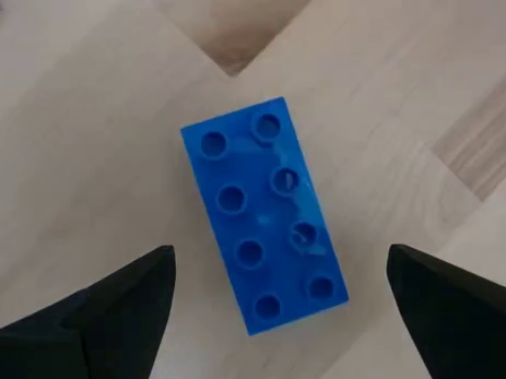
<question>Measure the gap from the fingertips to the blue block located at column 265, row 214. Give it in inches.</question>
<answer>0.6 in.</answer>
